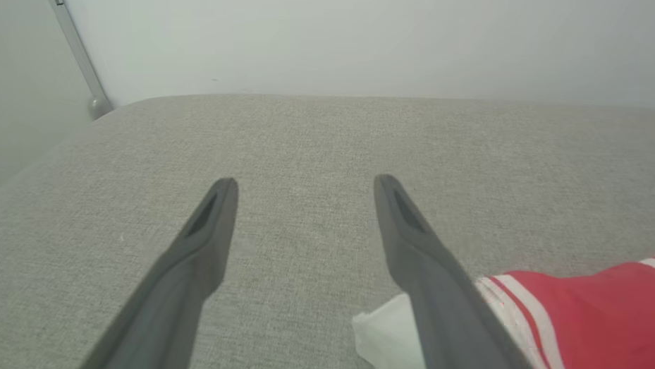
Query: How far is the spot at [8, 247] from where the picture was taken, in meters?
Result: Around 0.241 m.
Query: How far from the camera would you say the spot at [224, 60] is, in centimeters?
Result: 63.5 cm.
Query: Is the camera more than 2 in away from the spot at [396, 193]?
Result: Yes
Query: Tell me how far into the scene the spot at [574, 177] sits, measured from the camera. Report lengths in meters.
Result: Close to 0.258 m.
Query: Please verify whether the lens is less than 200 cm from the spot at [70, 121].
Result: Yes
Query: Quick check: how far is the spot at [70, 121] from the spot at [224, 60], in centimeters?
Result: Roughly 34.5 cm.
